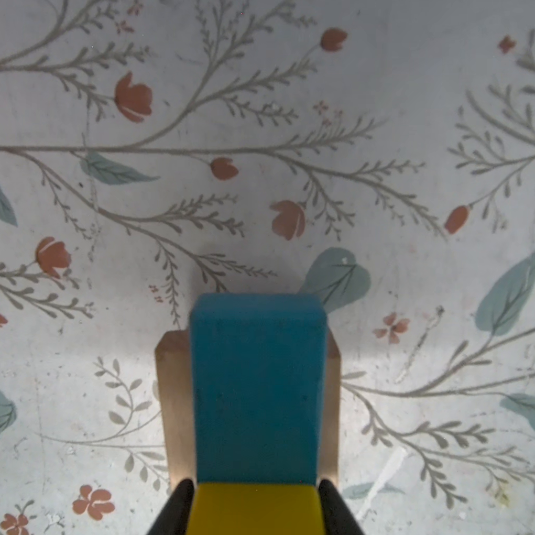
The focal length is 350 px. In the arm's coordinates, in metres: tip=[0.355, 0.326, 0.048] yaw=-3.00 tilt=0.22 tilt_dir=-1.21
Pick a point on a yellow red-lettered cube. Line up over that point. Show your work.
Yellow red-lettered cube: at (253, 530)
Spot straight below the gripper: (252, 501)
Offset right in the image ≈ 0.001 m
Offset up in the image ≈ 0.012 m (as if seen from straight overhead; perspective puts the point's pixel below the landing spot)
Image right, in the arm's axes = (cos(yaw), sin(yaw)) = (cos(-3.00), sin(-3.00)) = (-0.990, -0.141)
Image up, in the arm's axes = (-sin(yaw), cos(yaw)) = (0.141, -0.990)
Move = offset right × image right + offset up × image up = 0.001 × (-0.990, -0.141) + 0.012 × (0.141, -0.990) = (0.001, -0.012) m
New position = tip + move = (0.355, 0.326) + (0.001, -0.012) = (0.356, 0.314) m
Length of the move = √(0.001² + (-0.012)²) = 0.012 m
Lined up to begin with (within 0.02 m)? 0.012 < 0.02, so yes
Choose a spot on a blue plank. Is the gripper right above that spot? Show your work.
Blue plank: at (255, 388)
Spot straight below the gripper: (252, 501)
Offset right in the image ≈ 0.001 m
Offset up in the image ≈ 0.036 m
Image right, in the arm's axes = (cos(yaw), sin(yaw)) = (cos(-3.00), sin(-3.00)) = (-0.990, -0.141)
Image up, in the arm's axes = (-sin(yaw), cos(yaw)) = (0.141, -0.990)
Move = offset right × image right + offset up × image up = 0.001 × (-0.990, -0.141) + 0.036 × (0.141, -0.990) = (0.004, -0.036) m
New position = tip + move = (0.355, 0.326) + (0.004, -0.036) = (0.359, 0.290) m
Length of the move = √(0.004² + (-0.036)²) = 0.036 m
Lined up (within 0.02 m)? 0.036 ≥ 0.02, so no
